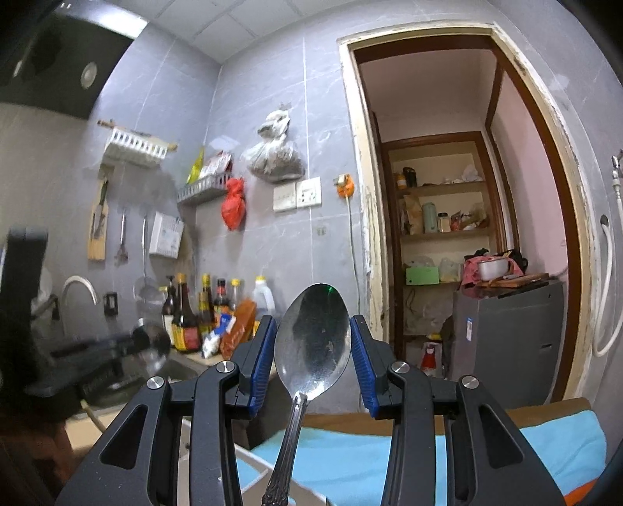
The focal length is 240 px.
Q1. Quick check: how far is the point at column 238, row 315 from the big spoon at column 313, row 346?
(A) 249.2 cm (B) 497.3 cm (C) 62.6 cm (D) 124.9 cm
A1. C

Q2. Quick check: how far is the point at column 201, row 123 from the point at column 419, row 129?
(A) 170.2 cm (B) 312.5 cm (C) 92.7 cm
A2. A

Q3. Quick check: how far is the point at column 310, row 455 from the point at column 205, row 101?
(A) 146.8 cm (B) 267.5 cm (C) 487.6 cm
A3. A

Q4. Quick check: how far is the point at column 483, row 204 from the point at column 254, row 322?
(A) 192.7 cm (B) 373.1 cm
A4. A

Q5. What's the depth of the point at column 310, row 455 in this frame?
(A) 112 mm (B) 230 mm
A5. B

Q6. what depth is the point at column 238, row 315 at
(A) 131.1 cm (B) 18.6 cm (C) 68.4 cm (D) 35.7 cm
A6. C

